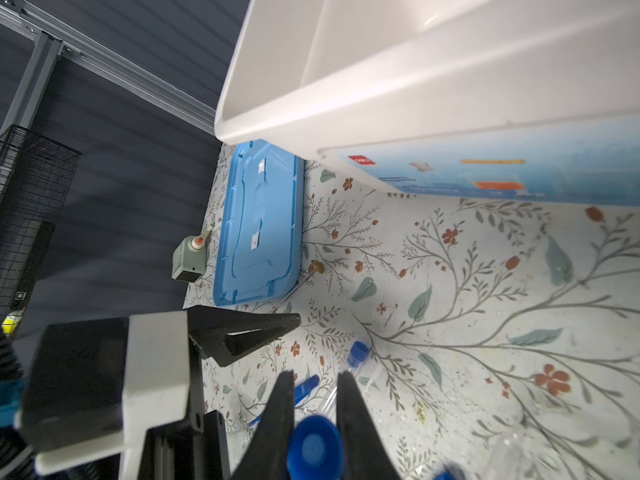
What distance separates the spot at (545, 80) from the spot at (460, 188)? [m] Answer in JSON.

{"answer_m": 0.123}

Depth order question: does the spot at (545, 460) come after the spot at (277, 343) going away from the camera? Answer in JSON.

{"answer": false}

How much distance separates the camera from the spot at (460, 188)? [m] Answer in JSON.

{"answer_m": 0.186}

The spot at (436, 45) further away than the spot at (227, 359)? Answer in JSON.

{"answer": false}

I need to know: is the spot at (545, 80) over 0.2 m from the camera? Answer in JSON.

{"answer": false}

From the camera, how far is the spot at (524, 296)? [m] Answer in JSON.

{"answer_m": 0.181}

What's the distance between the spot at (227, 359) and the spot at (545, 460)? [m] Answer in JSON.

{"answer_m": 0.211}

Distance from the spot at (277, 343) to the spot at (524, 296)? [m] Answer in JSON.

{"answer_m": 0.280}

